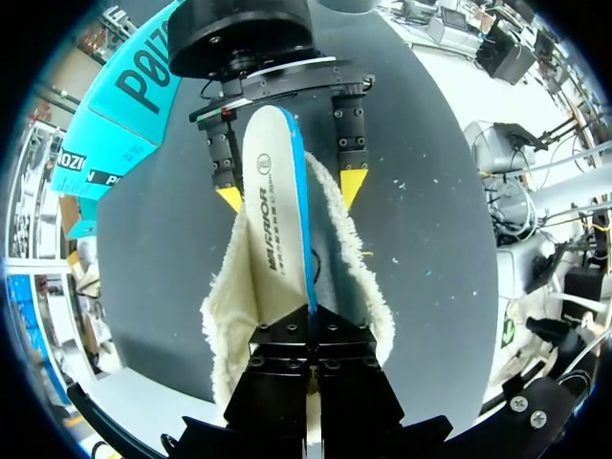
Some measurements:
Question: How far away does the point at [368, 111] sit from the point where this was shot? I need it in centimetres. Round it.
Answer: That's 18 centimetres.

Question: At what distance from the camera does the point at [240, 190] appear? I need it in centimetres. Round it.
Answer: It's roughly 14 centimetres from the lens.

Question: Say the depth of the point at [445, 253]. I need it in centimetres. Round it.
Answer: 16 centimetres, roughly.

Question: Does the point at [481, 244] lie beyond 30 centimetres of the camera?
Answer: No.

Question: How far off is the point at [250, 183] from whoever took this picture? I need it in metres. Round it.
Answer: Depth: 0.11 metres.

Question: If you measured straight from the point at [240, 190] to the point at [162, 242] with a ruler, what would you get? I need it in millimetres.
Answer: About 158 millimetres apart.

